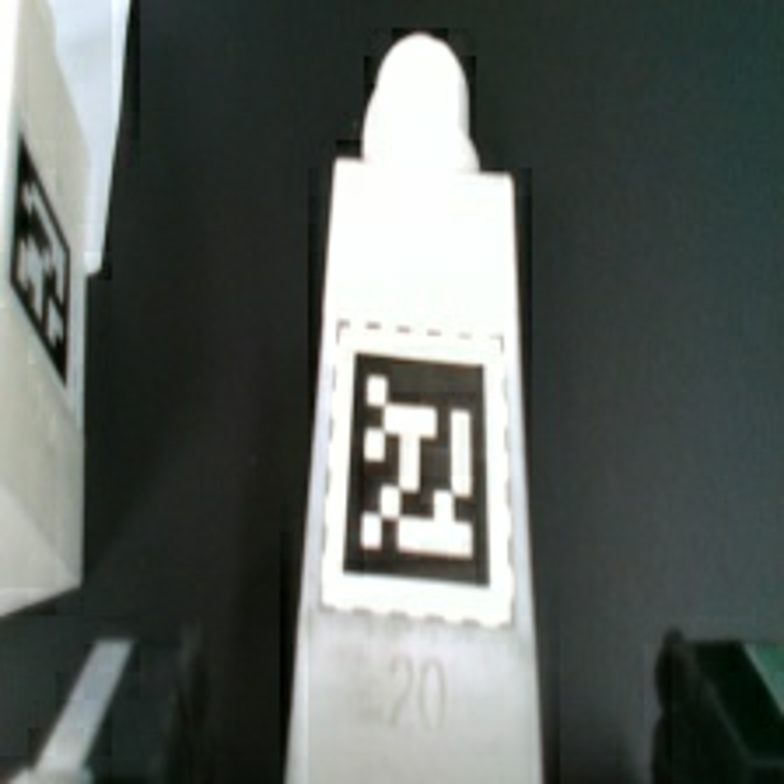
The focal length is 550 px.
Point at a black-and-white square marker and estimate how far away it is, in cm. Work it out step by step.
Position in the image: (418, 509)
Edge pixels: (332, 469), (506, 478)
Apparent size = sqrt((506 - 332)^2 + (478 - 469)^2) = 174 px
Actual size: about 2.4 cm
Distance = focal length * actual size / apparent size = 550 * 2.4 / 174 = 7.6 cm
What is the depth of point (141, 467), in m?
0.11
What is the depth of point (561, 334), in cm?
12.1
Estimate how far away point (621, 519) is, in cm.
10.8
